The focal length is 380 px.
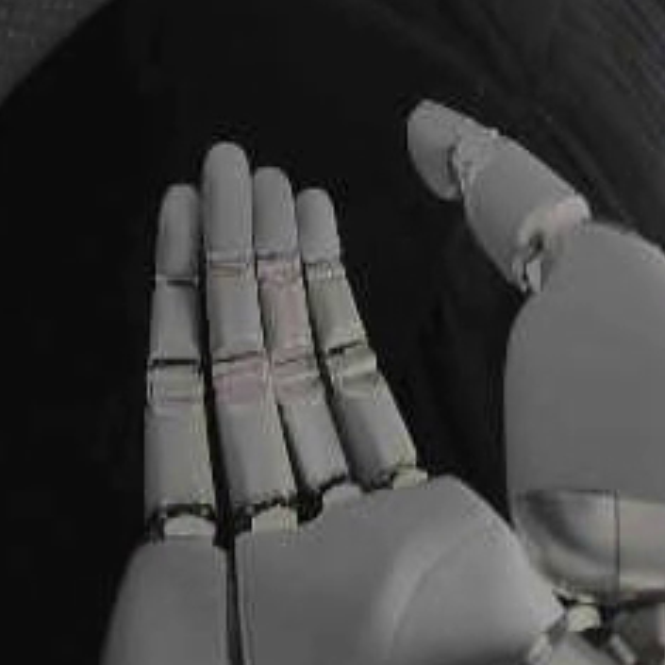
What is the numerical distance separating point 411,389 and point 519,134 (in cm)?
60.6

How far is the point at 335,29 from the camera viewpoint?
0.684 meters

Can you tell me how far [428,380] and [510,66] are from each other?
74.9 cm

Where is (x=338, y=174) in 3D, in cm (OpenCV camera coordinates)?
(0.5, -21.6, 63.5)

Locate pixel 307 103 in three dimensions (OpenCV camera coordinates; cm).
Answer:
(-5.7, -32.3, 63.7)

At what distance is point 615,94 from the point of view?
1.037m

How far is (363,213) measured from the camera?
0.639 m

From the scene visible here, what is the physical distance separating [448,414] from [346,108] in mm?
480

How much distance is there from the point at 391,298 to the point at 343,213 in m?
0.139

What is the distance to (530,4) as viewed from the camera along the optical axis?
94.5cm

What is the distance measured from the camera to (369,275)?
623mm

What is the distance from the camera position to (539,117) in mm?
852

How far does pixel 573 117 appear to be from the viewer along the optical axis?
35.93 inches

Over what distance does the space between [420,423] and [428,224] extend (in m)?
0.289

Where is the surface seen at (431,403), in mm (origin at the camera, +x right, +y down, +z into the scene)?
(161, 96, 618)

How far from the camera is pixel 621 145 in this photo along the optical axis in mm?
989

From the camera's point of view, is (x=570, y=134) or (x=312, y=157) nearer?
(x=312, y=157)

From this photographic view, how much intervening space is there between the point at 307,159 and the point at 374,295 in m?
0.216

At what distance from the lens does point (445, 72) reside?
2.511 feet
